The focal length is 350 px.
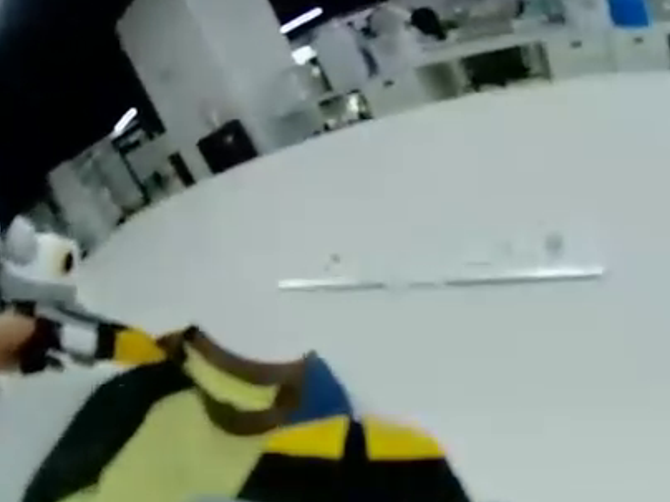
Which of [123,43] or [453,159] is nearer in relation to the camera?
[453,159]

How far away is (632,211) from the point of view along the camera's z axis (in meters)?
0.204

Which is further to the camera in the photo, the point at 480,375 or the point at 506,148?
the point at 506,148

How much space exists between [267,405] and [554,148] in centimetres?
39.9

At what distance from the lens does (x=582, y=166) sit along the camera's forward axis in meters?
0.286

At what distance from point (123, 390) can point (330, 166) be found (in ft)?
1.702

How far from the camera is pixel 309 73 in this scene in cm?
233.0

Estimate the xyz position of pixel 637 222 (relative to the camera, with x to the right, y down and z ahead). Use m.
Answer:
(0.233, -0.023, 0.193)

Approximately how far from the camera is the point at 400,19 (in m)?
3.426

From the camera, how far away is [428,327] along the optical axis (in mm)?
220

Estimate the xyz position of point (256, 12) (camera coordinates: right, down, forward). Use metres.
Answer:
(-0.737, -2.176, 2.573)

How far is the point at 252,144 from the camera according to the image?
8.519 feet

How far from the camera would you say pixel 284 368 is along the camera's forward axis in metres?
0.218

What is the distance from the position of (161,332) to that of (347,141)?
0.570 metres

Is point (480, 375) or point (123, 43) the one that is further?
point (123, 43)

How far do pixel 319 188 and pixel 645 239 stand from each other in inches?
18.42

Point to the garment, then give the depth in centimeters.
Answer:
(158,466), 19.4 centimeters

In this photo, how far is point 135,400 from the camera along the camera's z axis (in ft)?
0.820
